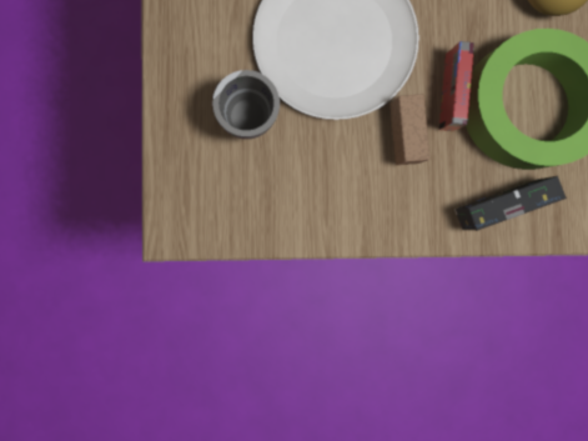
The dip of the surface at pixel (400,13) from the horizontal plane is 30 degrees.
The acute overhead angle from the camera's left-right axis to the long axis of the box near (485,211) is 20 degrees.
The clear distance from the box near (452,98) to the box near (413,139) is 2 centimeters.
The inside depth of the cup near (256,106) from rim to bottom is 7 centimeters.
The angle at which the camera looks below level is 87 degrees.
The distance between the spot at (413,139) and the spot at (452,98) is 5 centimeters.
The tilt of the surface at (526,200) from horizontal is 0 degrees.
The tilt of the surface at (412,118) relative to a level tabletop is 0 degrees.
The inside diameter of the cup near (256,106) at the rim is 4 centimeters.
